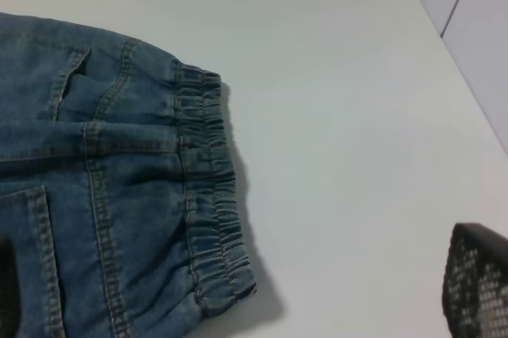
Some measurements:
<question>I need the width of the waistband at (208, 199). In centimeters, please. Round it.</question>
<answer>The waistband at (208, 199) is roughly 4cm across.</answer>
